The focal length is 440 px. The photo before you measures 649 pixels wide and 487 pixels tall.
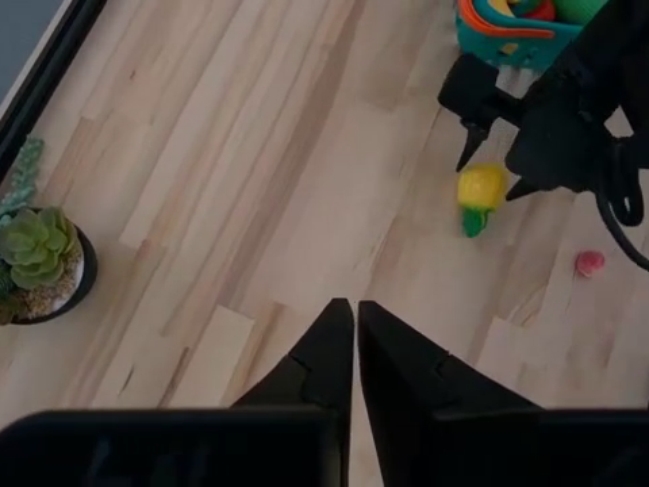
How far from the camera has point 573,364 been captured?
1.566 feet

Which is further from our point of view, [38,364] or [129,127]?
[129,127]

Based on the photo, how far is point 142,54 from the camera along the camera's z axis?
0.47 meters

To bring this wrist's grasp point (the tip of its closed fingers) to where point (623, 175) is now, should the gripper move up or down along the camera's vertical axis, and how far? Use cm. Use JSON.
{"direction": "up", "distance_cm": 7.0}

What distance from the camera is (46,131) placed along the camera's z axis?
17.66 inches

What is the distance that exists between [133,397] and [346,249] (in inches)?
10.17

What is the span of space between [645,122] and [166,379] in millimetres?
438

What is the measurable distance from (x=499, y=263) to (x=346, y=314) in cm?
43.3

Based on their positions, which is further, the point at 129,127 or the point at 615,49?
the point at 129,127

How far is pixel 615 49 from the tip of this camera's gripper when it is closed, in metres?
0.31

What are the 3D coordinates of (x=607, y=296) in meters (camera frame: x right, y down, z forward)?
(0.319, 0.060, 0.495)

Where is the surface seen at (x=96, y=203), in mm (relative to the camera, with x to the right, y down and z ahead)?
(-234, -41, 443)

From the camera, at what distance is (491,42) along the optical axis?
459 millimetres

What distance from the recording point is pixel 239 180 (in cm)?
46.5

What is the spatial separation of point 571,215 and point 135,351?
1.625ft

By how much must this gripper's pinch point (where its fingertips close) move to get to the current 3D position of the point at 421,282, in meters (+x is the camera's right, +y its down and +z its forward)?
(0.095, 0.021, 0.362)

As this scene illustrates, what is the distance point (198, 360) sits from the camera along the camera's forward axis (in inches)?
16.98

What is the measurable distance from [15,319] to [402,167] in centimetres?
40.1

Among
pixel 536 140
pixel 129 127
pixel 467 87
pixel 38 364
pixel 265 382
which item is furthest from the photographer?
pixel 129 127

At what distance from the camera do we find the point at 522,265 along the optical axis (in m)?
0.49

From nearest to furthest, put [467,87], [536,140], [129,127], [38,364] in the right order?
[536,140] → [467,87] → [38,364] → [129,127]

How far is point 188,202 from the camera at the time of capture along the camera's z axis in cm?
45.5

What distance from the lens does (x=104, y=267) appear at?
1.425 feet

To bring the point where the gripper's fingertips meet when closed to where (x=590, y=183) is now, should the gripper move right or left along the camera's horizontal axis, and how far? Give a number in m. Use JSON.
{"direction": "right", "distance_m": 0.198}

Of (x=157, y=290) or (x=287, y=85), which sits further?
(x=287, y=85)

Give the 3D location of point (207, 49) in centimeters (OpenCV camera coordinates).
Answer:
(-13.0, -21.6, 48.4)

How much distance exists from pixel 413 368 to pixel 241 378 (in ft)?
1.29
